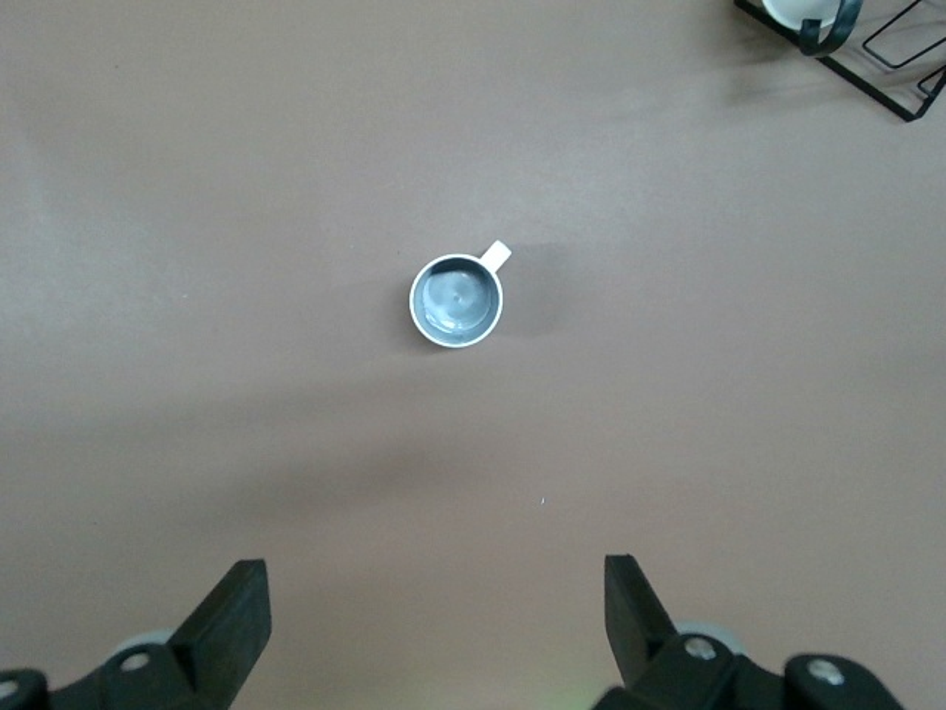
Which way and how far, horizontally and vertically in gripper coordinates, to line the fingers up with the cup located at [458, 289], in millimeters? 3 left / 80 up
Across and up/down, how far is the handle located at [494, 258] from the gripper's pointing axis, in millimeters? 33 right / 111 up
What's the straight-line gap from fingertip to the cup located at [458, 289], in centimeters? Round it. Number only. 44
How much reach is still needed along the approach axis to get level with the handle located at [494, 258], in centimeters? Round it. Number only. 43
